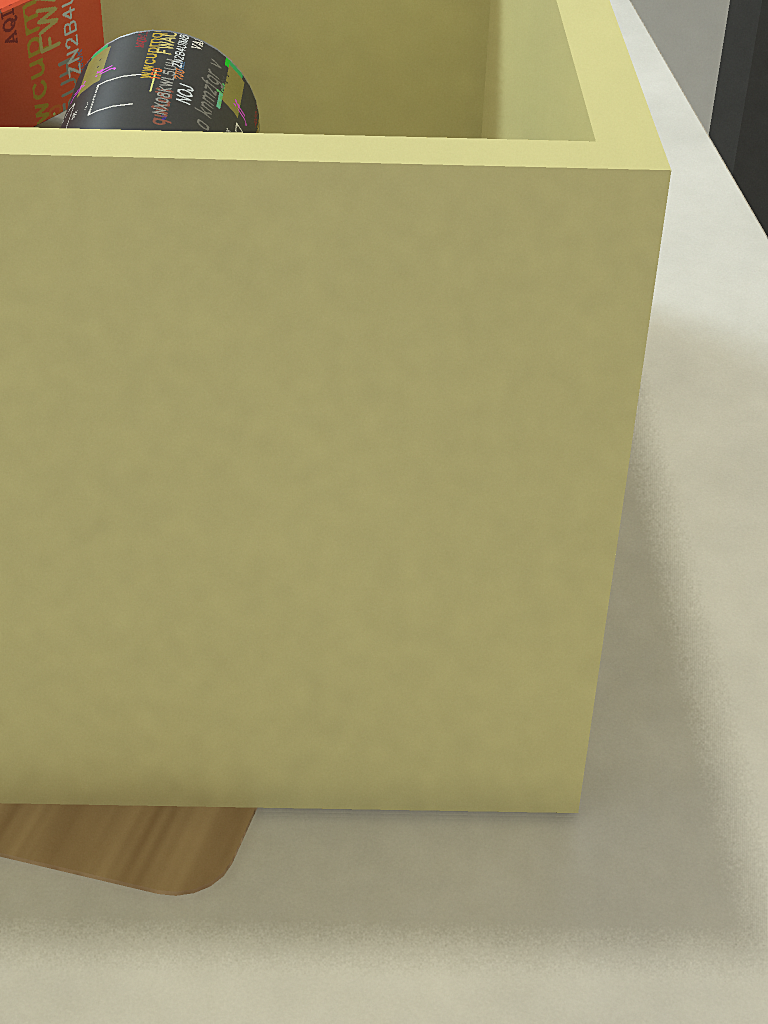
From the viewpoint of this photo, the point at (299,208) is 11in away.
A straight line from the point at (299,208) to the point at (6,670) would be 5in long.
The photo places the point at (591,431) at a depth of 13in.
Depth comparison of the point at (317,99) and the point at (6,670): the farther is the point at (317,99).
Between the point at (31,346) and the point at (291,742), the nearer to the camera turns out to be the point at (31,346).
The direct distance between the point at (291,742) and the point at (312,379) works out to 4in.
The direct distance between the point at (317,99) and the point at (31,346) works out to 12in.
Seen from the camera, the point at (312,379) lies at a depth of 12in.
